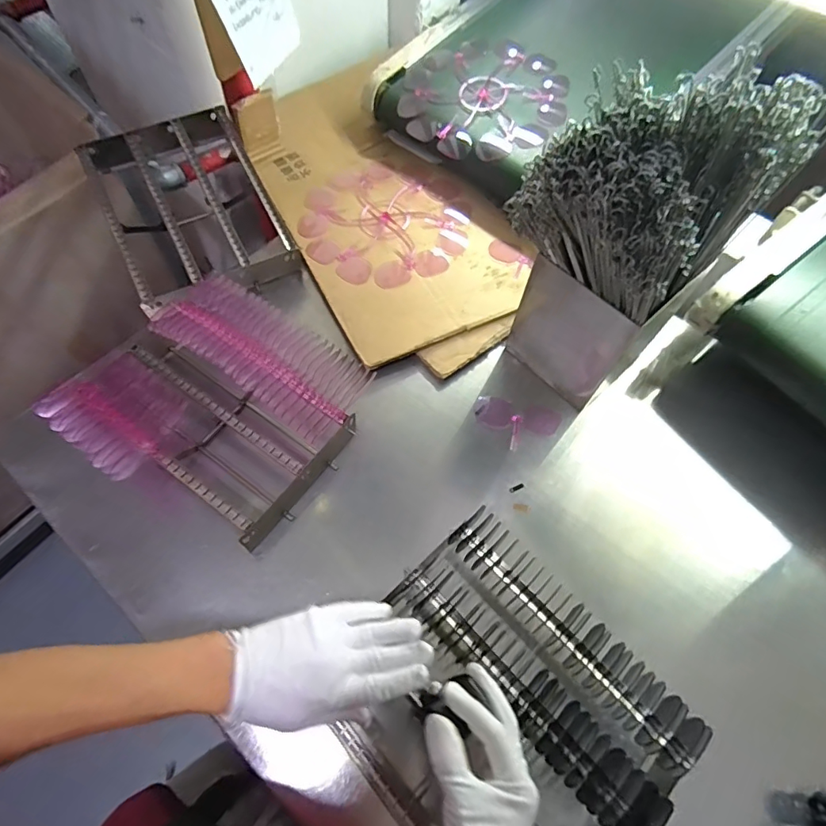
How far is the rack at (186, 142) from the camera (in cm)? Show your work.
Edges: (177, 117), (251, 287)
Actual span ≈ 30.5 cm
Apparent span = √((251 - 177)² + (287 - 117)²) = 185 px
Focal length ≈ 500 px
Distance = focal length × actual span / apparent span = 500 × 30.5 / 185 = 82.4 cm
